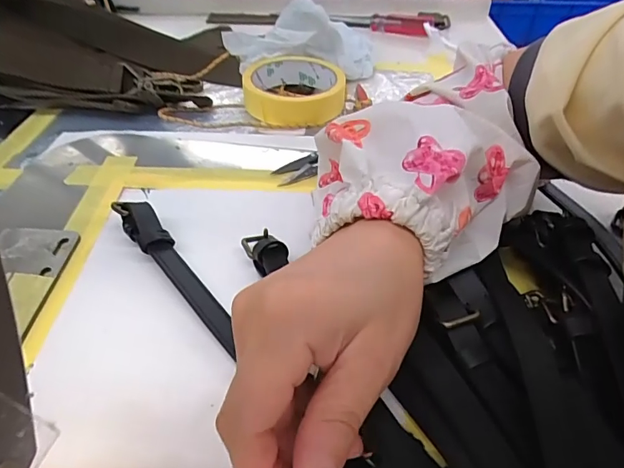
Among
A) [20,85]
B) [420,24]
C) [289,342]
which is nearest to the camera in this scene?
[289,342]

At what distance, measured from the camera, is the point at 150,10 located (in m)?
0.639

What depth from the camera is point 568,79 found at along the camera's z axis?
233 millimetres

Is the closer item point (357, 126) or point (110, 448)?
point (110, 448)

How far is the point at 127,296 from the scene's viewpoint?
0.837ft

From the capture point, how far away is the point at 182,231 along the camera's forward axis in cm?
29.8

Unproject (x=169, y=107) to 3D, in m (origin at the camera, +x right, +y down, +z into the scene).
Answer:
(-0.133, -0.119, 0.422)

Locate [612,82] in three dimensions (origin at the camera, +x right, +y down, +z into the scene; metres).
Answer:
(0.144, -0.073, 0.216)

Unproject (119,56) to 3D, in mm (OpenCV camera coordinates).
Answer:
(-201, -185, 471)

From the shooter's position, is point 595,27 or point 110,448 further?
point 595,27

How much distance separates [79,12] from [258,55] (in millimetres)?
181

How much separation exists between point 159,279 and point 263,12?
20.01 inches

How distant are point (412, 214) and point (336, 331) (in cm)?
6.4

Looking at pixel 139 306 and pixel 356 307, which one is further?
pixel 139 306

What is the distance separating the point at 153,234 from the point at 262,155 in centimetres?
12.8

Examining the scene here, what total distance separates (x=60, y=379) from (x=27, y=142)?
23.9 centimetres

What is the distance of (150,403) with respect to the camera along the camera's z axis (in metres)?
0.212

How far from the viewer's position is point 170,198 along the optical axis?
0.321 metres

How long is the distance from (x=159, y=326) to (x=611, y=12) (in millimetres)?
287

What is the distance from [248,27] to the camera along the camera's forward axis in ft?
1.987

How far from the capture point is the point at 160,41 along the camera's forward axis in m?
0.490

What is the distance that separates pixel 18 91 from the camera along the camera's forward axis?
15.39 inches

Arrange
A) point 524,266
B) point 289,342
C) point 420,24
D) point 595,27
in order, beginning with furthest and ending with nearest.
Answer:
1. point 420,24
2. point 524,266
3. point 595,27
4. point 289,342
